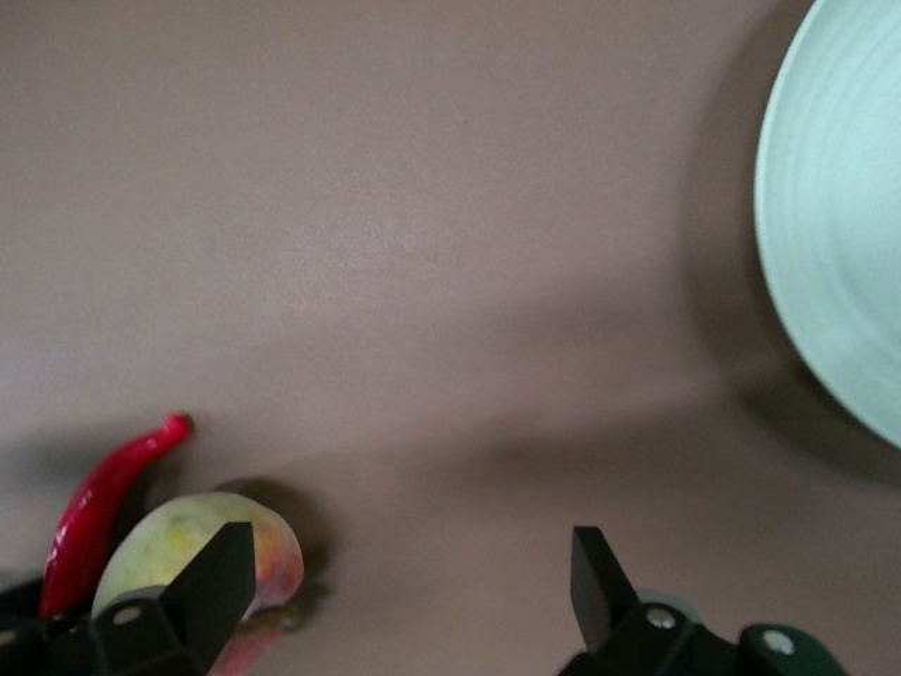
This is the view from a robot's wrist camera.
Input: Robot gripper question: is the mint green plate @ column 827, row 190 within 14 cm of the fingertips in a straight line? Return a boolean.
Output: false
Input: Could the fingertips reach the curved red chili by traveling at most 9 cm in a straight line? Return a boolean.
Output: false
